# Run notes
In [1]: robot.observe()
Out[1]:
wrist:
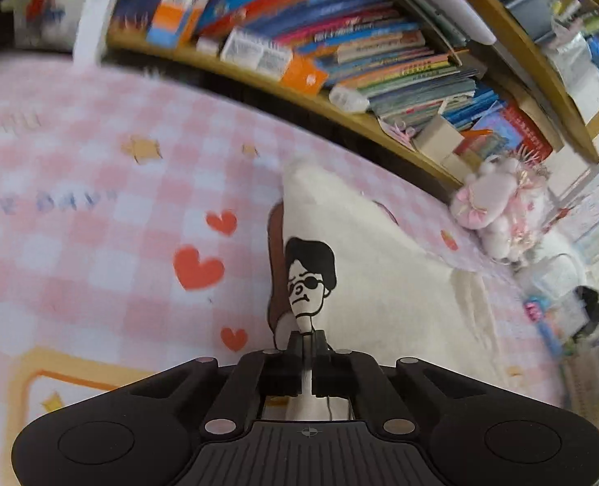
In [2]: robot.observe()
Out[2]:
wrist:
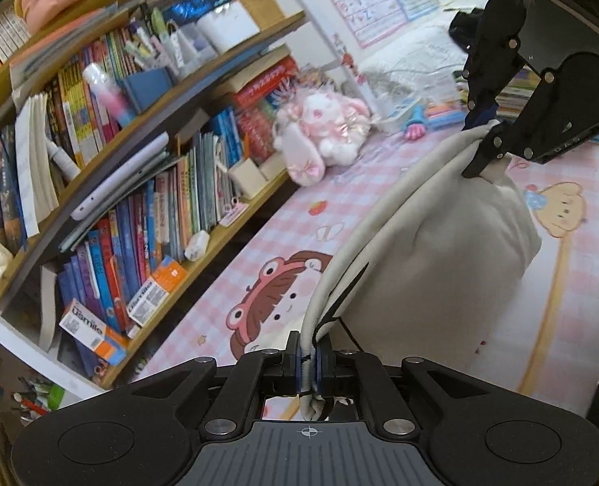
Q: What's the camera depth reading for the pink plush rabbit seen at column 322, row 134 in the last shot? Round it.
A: approx. 0.58 metres
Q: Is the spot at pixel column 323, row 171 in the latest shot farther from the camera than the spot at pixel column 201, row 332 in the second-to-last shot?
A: yes
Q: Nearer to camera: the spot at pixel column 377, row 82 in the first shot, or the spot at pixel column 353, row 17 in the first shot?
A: the spot at pixel column 353, row 17 in the first shot
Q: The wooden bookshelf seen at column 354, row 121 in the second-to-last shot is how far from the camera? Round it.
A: approx. 0.42 metres
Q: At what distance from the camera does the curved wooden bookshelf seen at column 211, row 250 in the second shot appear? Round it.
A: approx. 0.59 metres
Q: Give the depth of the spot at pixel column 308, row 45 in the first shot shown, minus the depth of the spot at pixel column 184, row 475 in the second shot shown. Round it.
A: 0.34 metres
